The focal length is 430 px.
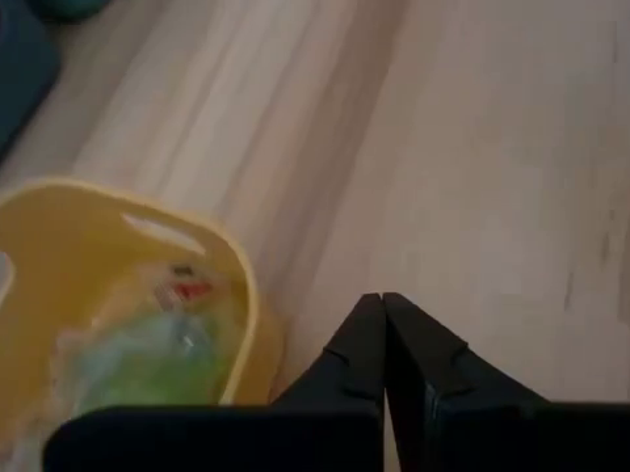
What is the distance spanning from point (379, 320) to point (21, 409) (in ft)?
0.458

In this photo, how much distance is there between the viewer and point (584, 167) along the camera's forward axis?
0.532ft

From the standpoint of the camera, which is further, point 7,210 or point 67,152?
point 67,152

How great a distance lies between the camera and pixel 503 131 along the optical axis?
0.176 m

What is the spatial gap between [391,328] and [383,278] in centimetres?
8.0

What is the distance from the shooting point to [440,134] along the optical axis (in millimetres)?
182

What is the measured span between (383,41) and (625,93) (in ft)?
0.360

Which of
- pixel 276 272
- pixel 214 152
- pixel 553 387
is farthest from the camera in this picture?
pixel 214 152

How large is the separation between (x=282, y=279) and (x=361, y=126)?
0.078 meters

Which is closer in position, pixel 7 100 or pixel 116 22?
pixel 7 100

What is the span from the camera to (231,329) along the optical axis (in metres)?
0.144

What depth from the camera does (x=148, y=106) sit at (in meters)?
0.226

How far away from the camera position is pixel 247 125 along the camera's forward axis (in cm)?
20.7

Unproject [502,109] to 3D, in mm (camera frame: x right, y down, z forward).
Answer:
(81, -55, 180)

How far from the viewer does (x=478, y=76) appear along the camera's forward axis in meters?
0.189

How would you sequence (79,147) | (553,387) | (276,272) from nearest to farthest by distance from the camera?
(553,387) < (276,272) < (79,147)

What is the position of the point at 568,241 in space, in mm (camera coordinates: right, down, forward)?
(94, 2, 152)

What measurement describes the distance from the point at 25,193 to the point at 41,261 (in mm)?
27

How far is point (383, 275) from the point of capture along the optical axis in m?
0.163

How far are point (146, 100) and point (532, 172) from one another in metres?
0.192

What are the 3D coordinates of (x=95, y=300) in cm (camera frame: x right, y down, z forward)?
(-8.3, 2.5, 16.5)

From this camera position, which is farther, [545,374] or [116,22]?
[116,22]

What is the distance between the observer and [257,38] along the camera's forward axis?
0.751 feet
